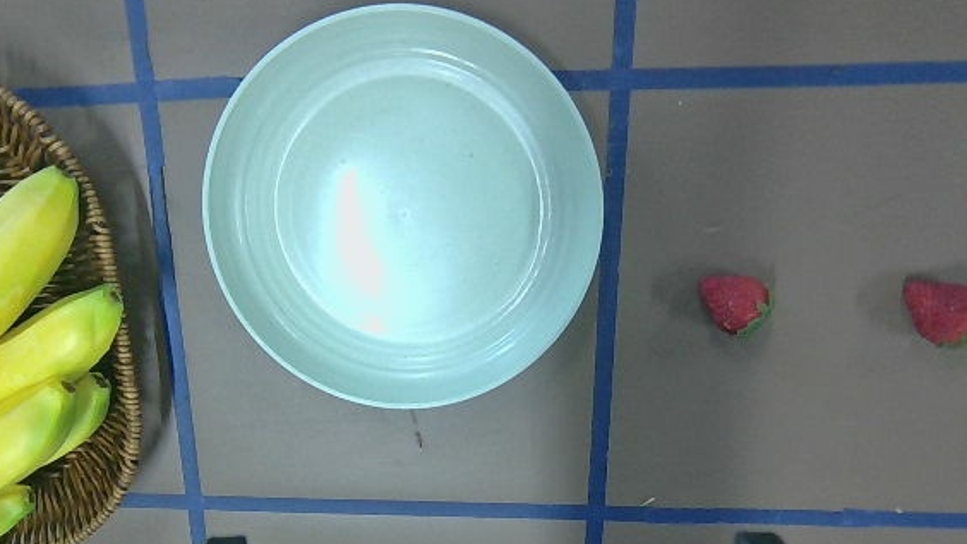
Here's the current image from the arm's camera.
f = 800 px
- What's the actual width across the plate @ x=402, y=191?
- I'd say 197 mm.
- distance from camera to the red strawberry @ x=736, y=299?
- 393 mm, roughly.
